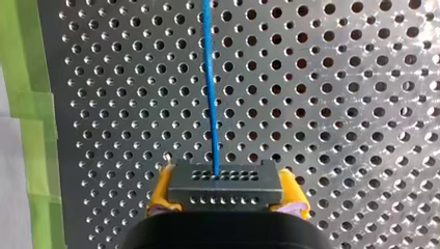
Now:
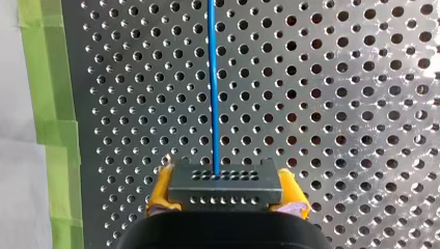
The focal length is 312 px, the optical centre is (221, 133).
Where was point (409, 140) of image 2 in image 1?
[395, 112]
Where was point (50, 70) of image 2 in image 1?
[22, 38]
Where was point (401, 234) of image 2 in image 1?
[384, 208]
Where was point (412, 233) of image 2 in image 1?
[395, 207]
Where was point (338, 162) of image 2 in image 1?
[323, 135]
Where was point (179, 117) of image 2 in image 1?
[159, 89]
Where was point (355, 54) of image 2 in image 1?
[342, 22]
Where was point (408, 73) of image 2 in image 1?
[396, 42]
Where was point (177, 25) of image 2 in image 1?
out of view
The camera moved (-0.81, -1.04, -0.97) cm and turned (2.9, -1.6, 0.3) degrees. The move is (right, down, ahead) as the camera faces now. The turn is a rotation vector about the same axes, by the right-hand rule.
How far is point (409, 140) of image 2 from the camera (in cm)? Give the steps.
Same point in image 1: (395, 112)
Lens distortion: small
With the camera's turn undone = (395, 112) rotated by (-2.9, 1.6, -0.3) degrees = (406, 127)
Disparity in y = 127 - 140 = -13 px
Pixels from centre = 127 - 133 = -6 px
Depth = (focal length * move down - pixels from centre * move ahead) / disparity = (312 * (-1.04) - (-6) * (-0.97)) / (-13) = (-324.48 - 5.82) / (-13) = -330.3 / (-13) = 25.4 cm
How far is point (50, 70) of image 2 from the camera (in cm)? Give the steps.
Same point in image 1: (22, 38)
Lens distortion: small
With the camera's turn undone = (22, 38) rotated by (-2.9, 1.6, -0.3) degrees = (36, 57)
Disparity in x = 36 - 50 = -14 px
Pixels from centre = 36 - 221 = -185 px
Depth = (focal length * move right - pixels from centre * move ahead) / disparity = (312 * (-0.81) - (-185) * (-0.97)) / (-14) = (-252.72 - 179.45) / (-14) = -432.17 / (-14) = 30.9 cm
